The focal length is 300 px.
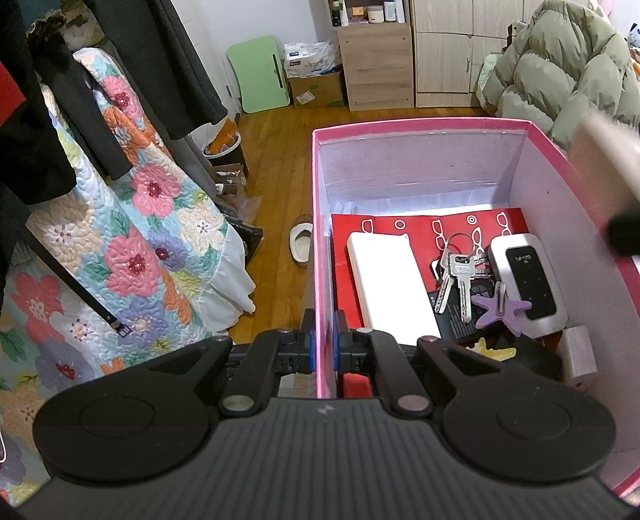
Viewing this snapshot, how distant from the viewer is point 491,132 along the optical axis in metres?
0.219

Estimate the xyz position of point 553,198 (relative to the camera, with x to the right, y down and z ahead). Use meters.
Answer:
(0.195, -0.044, 0.197)

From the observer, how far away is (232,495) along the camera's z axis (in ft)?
0.117

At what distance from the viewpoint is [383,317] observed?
19.0 cm

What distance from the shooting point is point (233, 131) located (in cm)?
136.4

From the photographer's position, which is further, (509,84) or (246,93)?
(246,93)

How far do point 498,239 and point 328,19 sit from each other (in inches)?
79.10

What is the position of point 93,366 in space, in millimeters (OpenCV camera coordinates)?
(-491, 247, 459)

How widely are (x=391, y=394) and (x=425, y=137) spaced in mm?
218

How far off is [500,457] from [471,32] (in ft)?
6.702

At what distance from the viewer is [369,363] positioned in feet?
0.303

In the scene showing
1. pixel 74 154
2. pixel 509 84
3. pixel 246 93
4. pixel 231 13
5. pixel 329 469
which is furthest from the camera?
pixel 246 93

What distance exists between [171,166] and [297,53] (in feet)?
4.529

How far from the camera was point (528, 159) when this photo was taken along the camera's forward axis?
0.730 feet

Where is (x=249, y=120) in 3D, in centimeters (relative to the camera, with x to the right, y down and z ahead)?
(-55.8, -96.5, 203.7)

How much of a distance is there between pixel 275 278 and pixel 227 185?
0.489 metres

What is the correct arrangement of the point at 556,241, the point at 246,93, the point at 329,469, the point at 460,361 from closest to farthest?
the point at 329,469 → the point at 460,361 → the point at 556,241 → the point at 246,93

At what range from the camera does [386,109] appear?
1.818 m

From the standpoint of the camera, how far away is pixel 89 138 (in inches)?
19.30

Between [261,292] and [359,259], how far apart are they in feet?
3.090

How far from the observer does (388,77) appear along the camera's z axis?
163.3 cm

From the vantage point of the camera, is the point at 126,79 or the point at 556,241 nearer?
the point at 556,241

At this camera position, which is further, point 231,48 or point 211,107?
point 231,48
